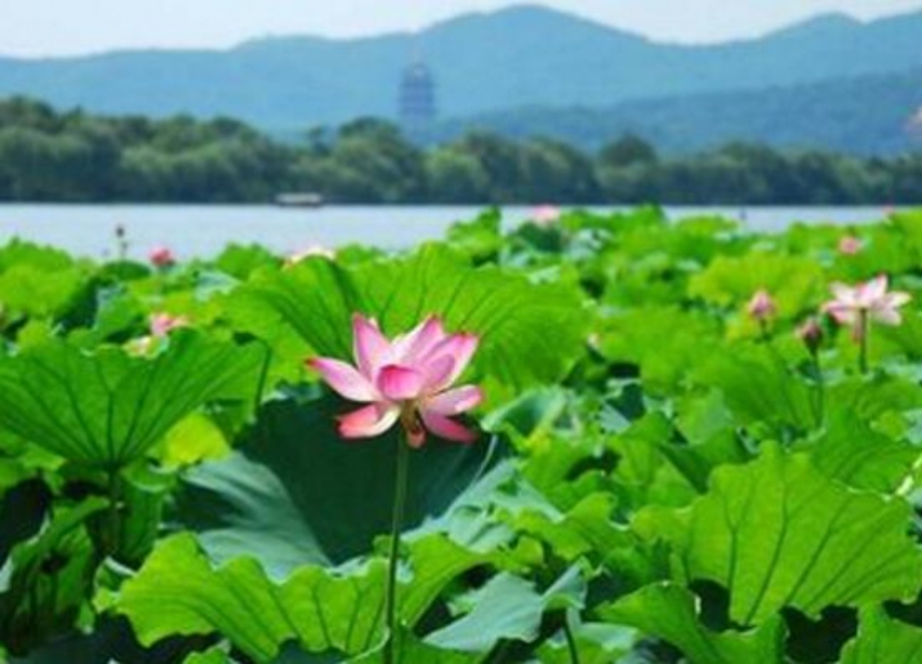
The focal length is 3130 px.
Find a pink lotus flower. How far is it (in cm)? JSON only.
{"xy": [404, 381], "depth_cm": 385.5}
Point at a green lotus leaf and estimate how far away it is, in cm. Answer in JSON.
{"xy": [315, 490], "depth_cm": 478.4}
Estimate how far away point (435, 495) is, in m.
4.778
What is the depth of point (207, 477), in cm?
475.7
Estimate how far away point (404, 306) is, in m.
5.029
